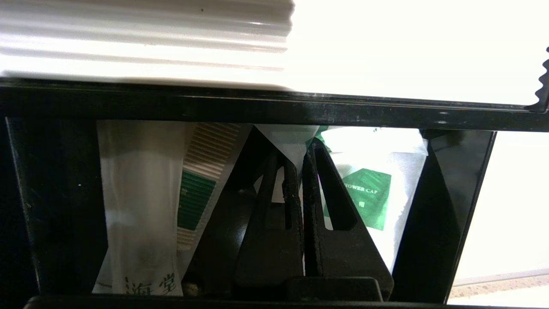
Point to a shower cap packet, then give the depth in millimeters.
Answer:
[377, 193], 169 millimeters

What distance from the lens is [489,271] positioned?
8.73 inches

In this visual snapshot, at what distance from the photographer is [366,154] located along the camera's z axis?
0.160 metres

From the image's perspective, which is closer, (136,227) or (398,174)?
(136,227)

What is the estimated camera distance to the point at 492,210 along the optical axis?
20.6 centimetres

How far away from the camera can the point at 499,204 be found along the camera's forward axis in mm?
205

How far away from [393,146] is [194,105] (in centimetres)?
12.6

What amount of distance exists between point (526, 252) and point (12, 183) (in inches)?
13.49

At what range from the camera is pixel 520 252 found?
22.2 centimetres

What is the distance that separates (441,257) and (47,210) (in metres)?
0.210

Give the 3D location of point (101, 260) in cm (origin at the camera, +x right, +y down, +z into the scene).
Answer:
(-8.8, 5.3, 13.8)

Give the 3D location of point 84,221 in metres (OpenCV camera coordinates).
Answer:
(-0.094, 0.032, 0.133)

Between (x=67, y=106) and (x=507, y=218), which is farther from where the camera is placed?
(x=507, y=218)

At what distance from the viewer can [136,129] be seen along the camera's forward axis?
106 mm

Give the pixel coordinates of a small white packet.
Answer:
[281,139]

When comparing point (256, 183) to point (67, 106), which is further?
point (256, 183)

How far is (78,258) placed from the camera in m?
0.135

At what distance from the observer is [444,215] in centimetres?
16.4

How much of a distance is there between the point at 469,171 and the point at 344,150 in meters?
0.068
